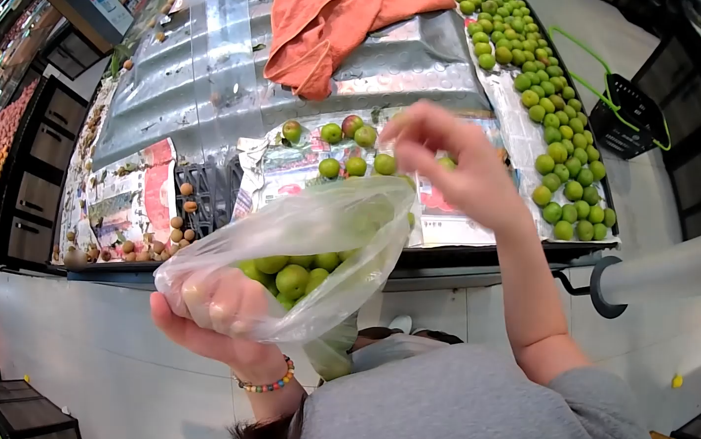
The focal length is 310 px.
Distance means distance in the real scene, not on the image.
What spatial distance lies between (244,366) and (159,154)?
59.9cm

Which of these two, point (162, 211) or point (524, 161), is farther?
point (162, 211)

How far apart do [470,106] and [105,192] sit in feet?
2.946

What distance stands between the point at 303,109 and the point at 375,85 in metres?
0.142

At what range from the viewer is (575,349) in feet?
0.767

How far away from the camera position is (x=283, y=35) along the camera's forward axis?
0.499 meters

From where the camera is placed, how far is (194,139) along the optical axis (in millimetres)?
588

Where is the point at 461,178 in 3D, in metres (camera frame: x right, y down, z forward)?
(0.077, -0.029, 0.203)

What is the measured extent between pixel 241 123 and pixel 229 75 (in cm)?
11.0

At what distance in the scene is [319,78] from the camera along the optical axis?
1.597ft

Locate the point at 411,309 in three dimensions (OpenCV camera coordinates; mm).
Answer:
(298, 432, 1410)

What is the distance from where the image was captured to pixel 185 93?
570mm

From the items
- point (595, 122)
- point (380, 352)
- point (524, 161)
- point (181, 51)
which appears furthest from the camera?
point (595, 122)

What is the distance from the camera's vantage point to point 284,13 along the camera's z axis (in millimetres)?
495

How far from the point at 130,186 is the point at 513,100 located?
0.892 m

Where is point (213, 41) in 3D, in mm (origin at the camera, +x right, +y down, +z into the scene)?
(-288, -384, 518)

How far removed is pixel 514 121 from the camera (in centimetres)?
51.9

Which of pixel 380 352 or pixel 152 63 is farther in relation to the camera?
pixel 152 63

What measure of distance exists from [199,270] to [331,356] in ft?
0.692

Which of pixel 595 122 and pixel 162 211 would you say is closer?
pixel 162 211

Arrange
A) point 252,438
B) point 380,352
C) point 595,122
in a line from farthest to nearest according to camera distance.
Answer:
point 595,122 > point 380,352 > point 252,438

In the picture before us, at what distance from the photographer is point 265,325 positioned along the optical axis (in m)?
0.191

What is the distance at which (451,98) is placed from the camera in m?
0.512
